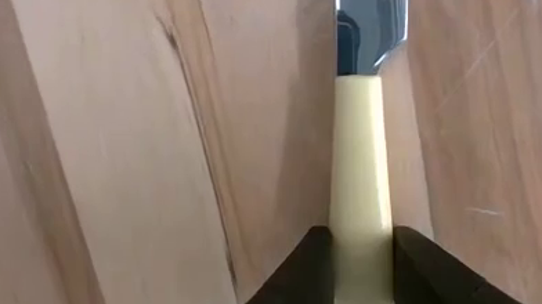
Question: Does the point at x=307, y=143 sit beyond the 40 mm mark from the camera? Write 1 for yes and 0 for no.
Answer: 1

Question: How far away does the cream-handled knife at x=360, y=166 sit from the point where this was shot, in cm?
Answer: 9.4 cm.

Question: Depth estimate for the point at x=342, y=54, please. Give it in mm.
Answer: 94 mm.

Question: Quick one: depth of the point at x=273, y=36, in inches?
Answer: 3.9 in.

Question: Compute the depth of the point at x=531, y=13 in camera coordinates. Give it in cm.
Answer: 9.2 cm.

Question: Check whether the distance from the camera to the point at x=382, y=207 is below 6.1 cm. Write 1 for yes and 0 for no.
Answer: 0

